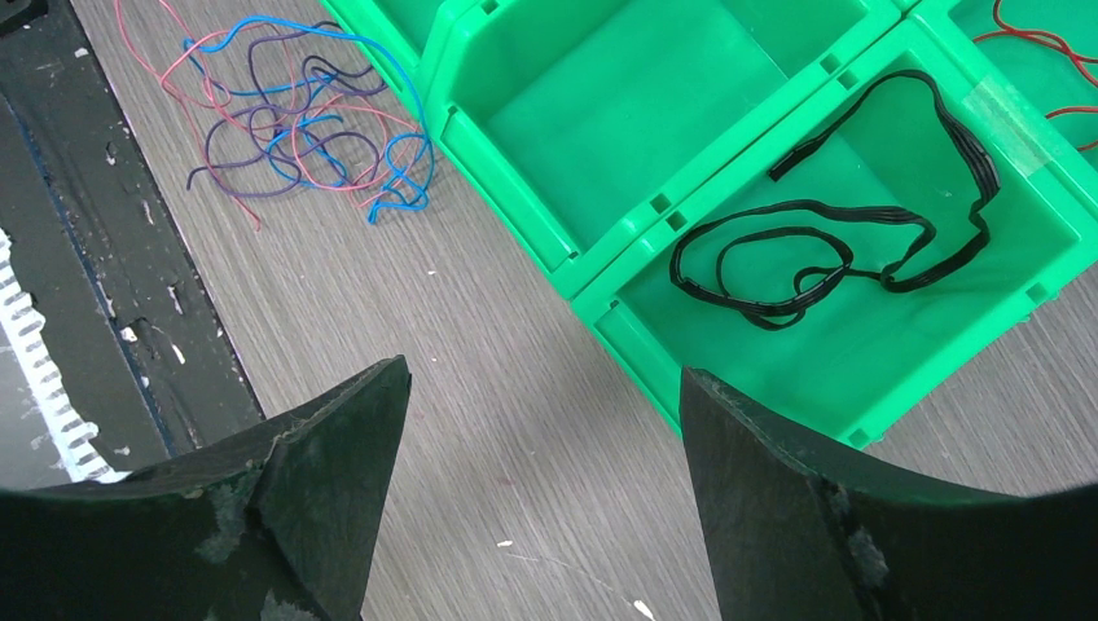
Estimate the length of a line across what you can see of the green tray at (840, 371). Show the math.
Actual span ≈ 11.9 cm
Edges: (747, 150), (938, 382)
Apparent span = √((938 − 747)² + (382 − 150)²) = 301 px
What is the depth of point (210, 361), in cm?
33.3
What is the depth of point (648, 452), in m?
0.308
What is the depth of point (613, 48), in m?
0.309
